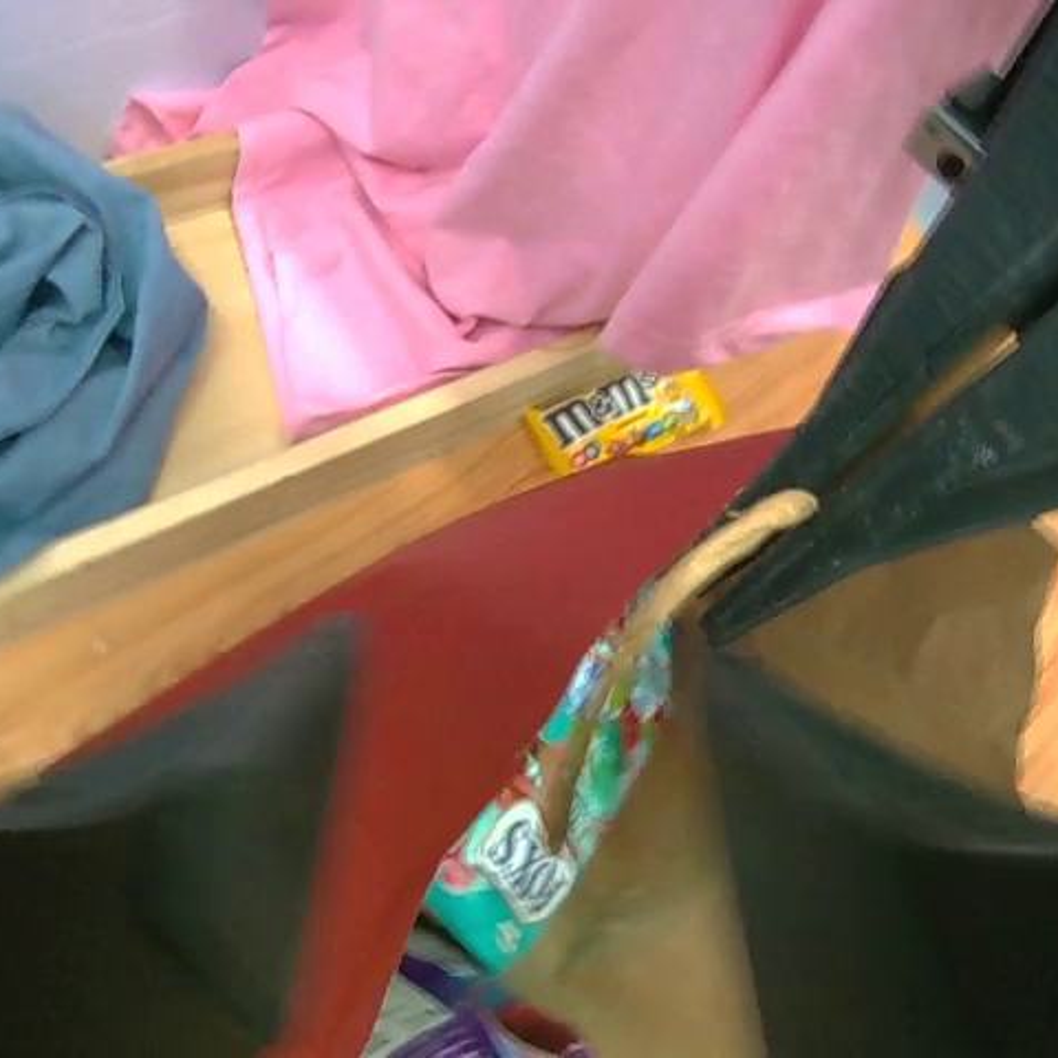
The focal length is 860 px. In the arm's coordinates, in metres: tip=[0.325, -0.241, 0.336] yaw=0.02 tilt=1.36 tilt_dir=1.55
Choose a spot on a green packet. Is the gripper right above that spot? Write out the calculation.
Green packet: pixel (501, 882)
Going straight down, the gripper lands at: (414, 864)
Error right in the picture ≈ 0.033 m
Error up in the picture ≈ -0.016 m
Picture right, in the arm's axes = (cos(yaw), sin(yaw)) = (cos(0.02), sin(0.02)) = (1.000, 0.020)
Picture up, in the arm's axes = (-sin(yaw), cos(yaw)) = (-0.020, 1.000)
Move = error right · picture right + error up · picture up = 0.033 · (1.000, 0.020) + (-0.016) · (-0.020, 1.000) = (0.033, -0.015) m
Target = tip + move = (0.325, -0.241) + (0.033, -0.015) = (0.358, -0.256) m
Length of the move = √(0.033² + (-0.015)²) = 0.036 m
Lined up (within 0.02 m)? 0.036 ≥ 0.02, so no
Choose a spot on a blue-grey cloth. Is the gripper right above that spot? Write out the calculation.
Blue-grey cloth: pixel (7, 318)
Going straight down, the gripper lands at: (414, 864)
Error right in the picture ≈ -0.221 m
Error up in the picture ≈ 0.227 m
Picture right, in the arm's axes = (cos(yaw), sin(yaw)) = (cos(0.02), sin(0.02)) = (1.000, 0.020)
Picture up, in the arm's axes = (-sin(yaw), cos(yaw)) = (-0.020, 1.000)
Move = error right · picture right + error up · picture up = -0.221 · (1.000, 0.020) + 0.227 · (-0.020, 1.000) = (-0.226, 0.223) m
Target = tip + move = (0.325, -0.241) + (-0.226, 0.223) = (0.099, -0.018) m
Length of the move = √((-0.226)² + 0.223²) = 0.317 m
Lined up (within 0.02 m)? 0.317 ≥ 0.02, so no
